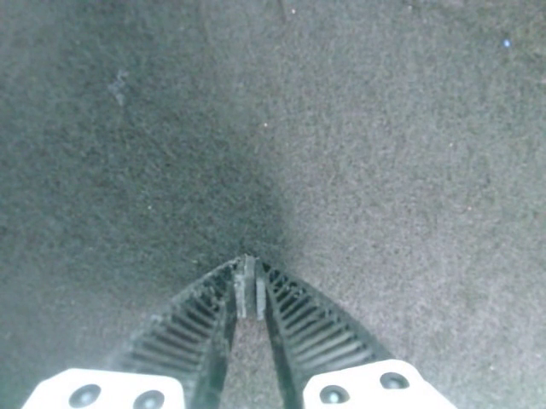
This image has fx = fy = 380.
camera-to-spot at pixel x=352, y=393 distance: 3.0 inches.
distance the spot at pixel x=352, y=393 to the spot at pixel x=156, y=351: 1.8 inches.
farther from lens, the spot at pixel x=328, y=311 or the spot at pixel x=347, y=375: The spot at pixel x=328, y=311.
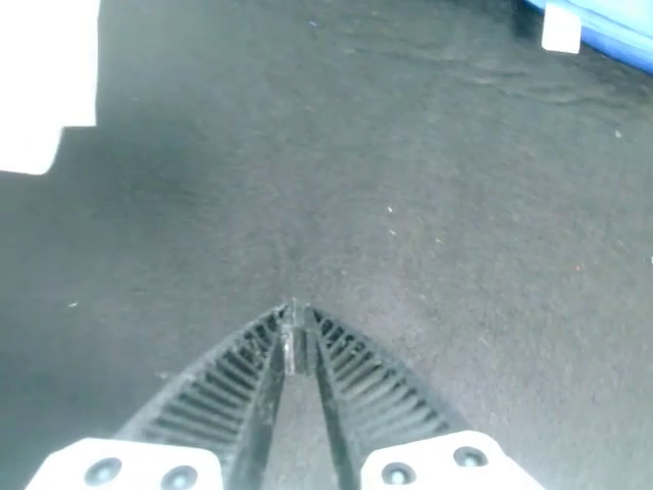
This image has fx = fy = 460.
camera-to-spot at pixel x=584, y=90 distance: 8.6 inches.
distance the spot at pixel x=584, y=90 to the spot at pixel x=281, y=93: 5.6 inches.
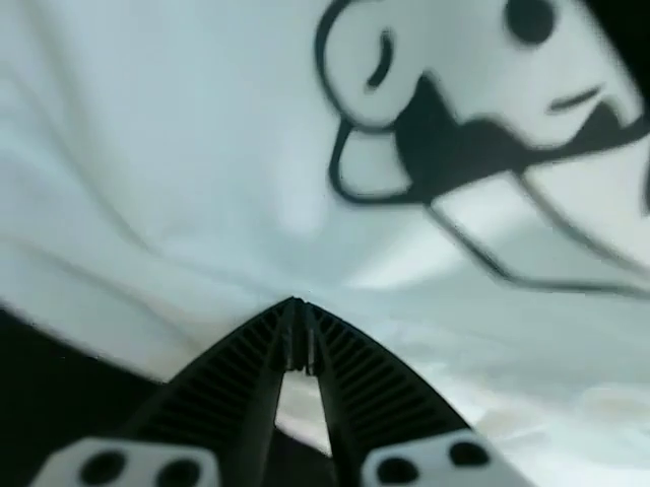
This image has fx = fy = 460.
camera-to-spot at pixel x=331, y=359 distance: 4.2 inches.
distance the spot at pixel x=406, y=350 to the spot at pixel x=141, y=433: 3.1 inches.
